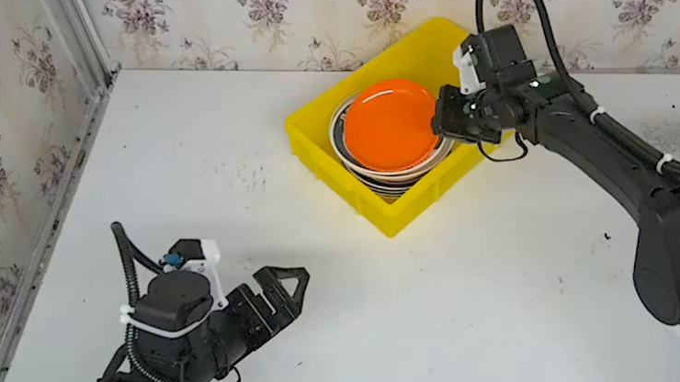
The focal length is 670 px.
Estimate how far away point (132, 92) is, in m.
1.23
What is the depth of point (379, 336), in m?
0.95
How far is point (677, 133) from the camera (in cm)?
116.1
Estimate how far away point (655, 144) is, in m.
1.14
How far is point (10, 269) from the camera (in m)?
0.99
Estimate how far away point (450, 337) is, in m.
0.93
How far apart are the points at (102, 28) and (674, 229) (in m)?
1.03
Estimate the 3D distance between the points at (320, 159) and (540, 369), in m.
0.43
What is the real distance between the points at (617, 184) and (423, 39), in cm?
62.5
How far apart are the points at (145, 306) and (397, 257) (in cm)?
46.3
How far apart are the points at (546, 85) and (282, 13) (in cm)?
60.6
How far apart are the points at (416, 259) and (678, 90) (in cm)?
60.8
